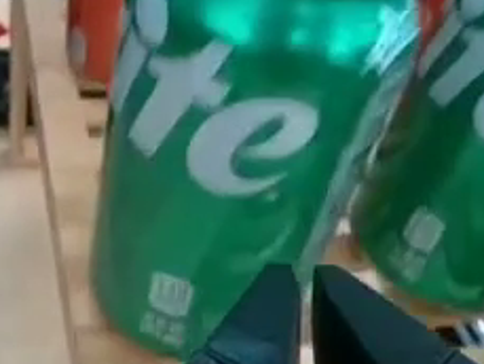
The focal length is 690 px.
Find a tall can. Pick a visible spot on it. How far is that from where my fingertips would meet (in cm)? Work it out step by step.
Where the fingertips would meet: at (320, 300), depth ≈ 10.9 cm
Tall can: at (269, 39), depth ≈ 12.6 cm
Ahead = object depth − fingertip depth = 12.6 − 10.9 = 1.7 cm
Right of the fingertips ≈ -0.8 cm
Down from the fingertips ≈ -4.5 cm
Straight-line distance = √(ahead² + right² + down²) = √(1.7² + (-0.8)² + (-4.5)²) = 4.9 cm
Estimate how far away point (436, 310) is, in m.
0.228
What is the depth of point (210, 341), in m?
0.078
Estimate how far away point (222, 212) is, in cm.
15.3
